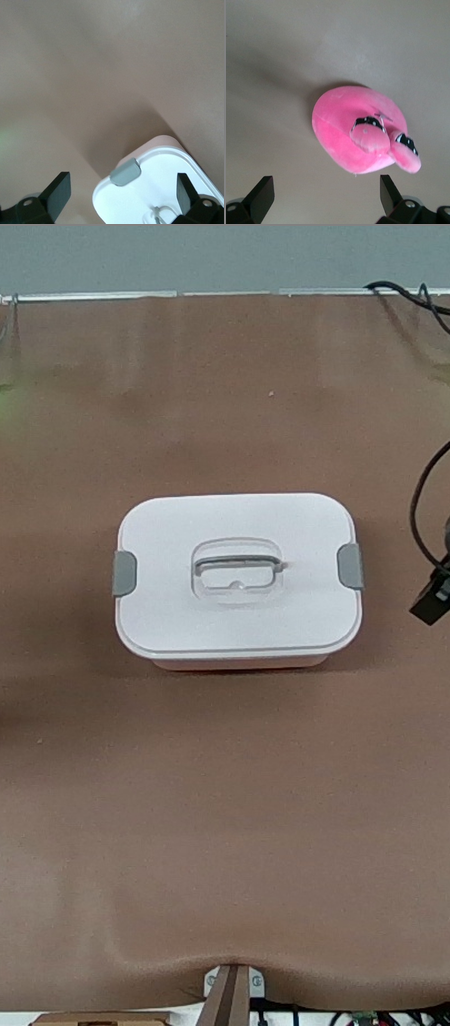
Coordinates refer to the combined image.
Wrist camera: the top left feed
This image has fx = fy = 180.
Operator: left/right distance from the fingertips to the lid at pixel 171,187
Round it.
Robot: I'd say 3 in right.
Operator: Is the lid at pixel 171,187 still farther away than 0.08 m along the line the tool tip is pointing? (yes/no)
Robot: yes
